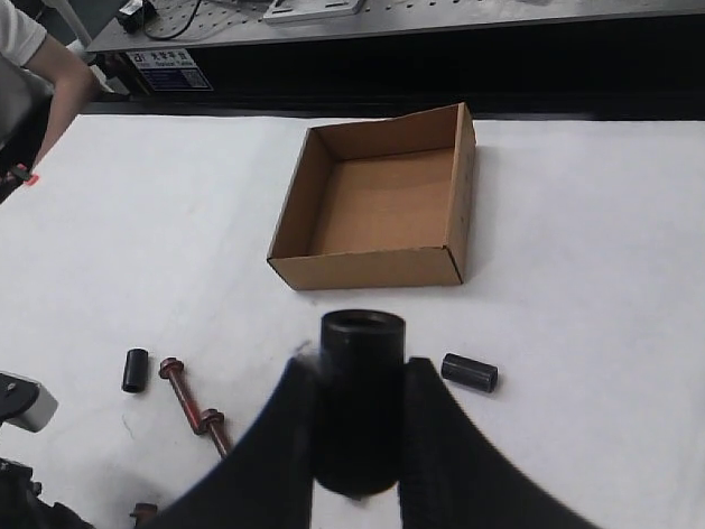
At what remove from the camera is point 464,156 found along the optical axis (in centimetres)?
43.3

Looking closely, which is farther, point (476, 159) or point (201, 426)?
point (476, 159)

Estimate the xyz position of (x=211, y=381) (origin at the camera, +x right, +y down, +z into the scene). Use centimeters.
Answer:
(-11.4, 9.5, 44.8)

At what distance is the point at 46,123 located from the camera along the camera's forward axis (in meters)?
1.124

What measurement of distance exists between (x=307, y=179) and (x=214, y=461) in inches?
9.55

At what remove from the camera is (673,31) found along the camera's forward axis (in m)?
0.409

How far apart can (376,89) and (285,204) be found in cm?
21.1

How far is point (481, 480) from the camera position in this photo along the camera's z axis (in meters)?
0.073

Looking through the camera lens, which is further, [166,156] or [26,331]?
[166,156]

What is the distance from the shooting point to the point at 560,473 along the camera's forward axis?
31.7 centimetres

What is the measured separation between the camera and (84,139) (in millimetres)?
739

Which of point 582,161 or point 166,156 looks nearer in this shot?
point 582,161

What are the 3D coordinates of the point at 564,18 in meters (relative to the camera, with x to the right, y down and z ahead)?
(0.174, -0.203, 0.440)

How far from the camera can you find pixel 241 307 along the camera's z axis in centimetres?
47.9

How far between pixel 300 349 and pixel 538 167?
0.242m

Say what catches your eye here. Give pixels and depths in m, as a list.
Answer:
- held sleeve (361, 417): 0.106 m

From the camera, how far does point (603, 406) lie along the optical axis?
0.327 metres

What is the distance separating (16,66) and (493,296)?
106.6cm
